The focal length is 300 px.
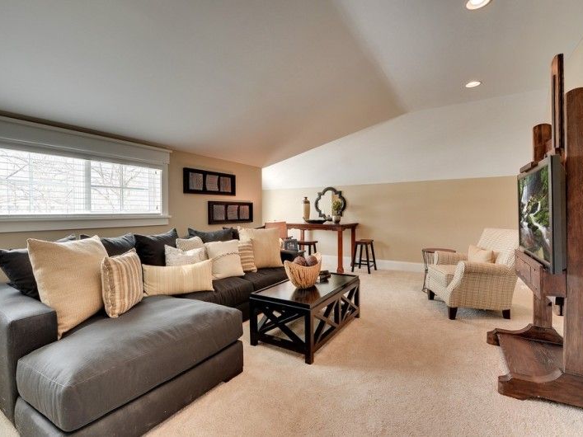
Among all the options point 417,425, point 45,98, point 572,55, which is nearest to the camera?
point 417,425

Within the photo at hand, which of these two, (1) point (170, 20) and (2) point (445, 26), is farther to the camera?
(2) point (445, 26)

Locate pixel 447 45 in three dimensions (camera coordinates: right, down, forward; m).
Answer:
(1.26, -1.40, 2.46)

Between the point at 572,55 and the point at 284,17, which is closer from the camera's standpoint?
the point at 284,17

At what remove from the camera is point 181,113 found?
2840 millimetres

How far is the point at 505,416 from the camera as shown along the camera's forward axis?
5.29ft

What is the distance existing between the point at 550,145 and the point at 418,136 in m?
2.48

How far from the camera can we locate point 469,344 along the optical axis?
2457 mm

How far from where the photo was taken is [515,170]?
4.39 metres

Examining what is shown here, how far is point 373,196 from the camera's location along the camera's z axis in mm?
5566

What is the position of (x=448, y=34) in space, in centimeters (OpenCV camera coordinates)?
(118, -139, 230)

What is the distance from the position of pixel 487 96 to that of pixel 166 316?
4109 millimetres

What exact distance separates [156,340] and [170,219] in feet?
7.44

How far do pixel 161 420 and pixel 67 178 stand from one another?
7.31 feet

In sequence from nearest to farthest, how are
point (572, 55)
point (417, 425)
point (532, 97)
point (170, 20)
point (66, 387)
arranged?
point (66, 387), point (417, 425), point (170, 20), point (572, 55), point (532, 97)

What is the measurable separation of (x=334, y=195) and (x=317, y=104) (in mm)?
2724

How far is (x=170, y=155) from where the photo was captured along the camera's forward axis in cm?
355

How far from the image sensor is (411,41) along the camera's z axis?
95.1 inches

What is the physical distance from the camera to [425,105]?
3940 mm

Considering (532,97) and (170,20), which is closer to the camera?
(170,20)

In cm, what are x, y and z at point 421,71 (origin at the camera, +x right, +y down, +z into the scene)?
(127, -144, 296)

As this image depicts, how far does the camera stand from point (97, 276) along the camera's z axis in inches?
74.4

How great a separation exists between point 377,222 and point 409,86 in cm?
273
